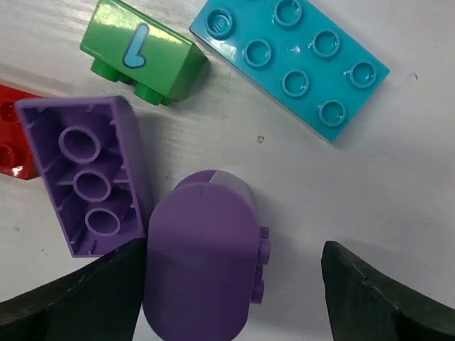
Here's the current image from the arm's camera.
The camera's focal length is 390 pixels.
- If a text caption were centered exactly between the purple brick at 85,143 and the rounded purple lego at 207,244, on which side of the caption would the rounded purple lego at 207,244 be: right or left?
- Right
- If a card slides sideways across the lens and the rounded purple lego at 207,244 is still visible after the green lego at 134,49 is hidden, which side did the card come from, left or right?
- Left
- Which direction in the picture, right or left, would the purple brick at 85,143 travel if it were pushed directly away from the gripper?
- Left
